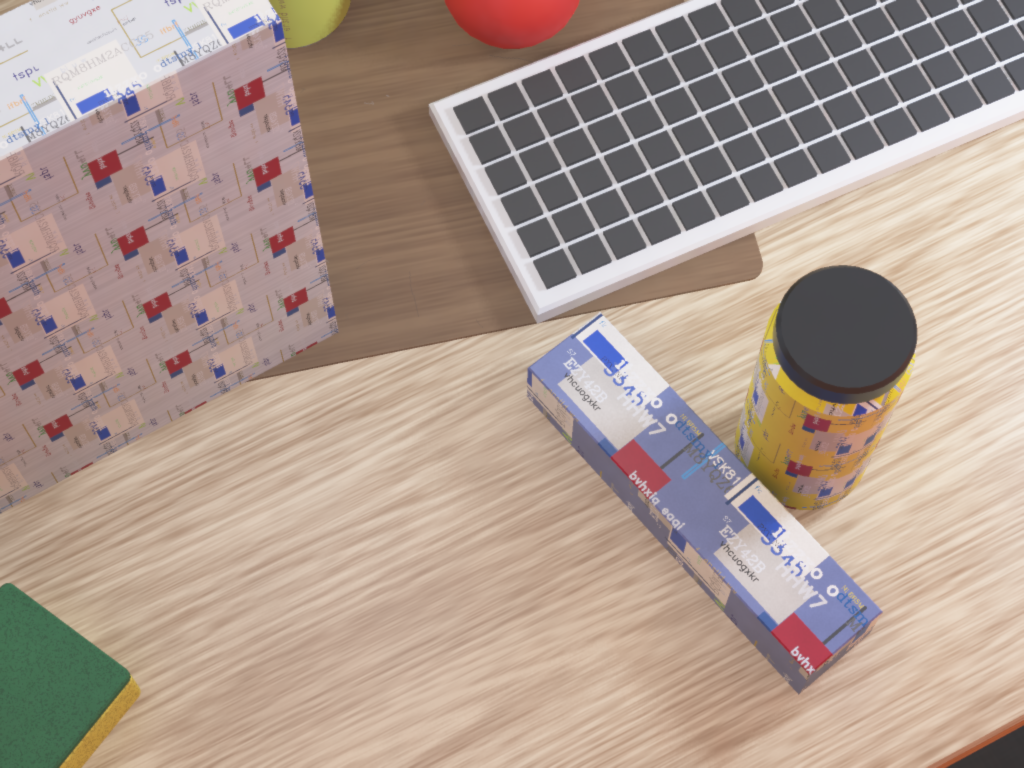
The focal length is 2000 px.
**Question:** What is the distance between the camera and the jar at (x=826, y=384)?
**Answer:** ~81.8 cm

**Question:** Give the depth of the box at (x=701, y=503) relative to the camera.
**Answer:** ~91.1 cm

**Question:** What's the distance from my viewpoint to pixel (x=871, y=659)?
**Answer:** ~92.1 cm

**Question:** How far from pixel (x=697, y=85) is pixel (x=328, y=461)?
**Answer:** ~26.9 cm

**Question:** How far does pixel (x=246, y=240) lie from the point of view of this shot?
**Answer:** ~85.2 cm

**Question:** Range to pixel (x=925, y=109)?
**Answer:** ~101.2 cm

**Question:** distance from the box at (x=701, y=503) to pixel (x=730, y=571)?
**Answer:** ~3.4 cm

